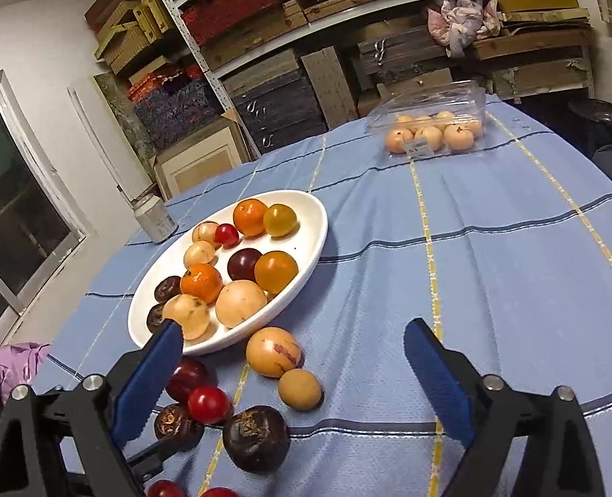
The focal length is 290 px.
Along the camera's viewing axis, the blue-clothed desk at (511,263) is 7 in out.
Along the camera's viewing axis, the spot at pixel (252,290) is 9 in out.
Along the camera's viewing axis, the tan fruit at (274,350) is 8 in out.
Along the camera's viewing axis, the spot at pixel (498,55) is 31 in out.
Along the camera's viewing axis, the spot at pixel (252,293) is 9 in out.
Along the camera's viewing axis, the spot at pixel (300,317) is 10 in out.
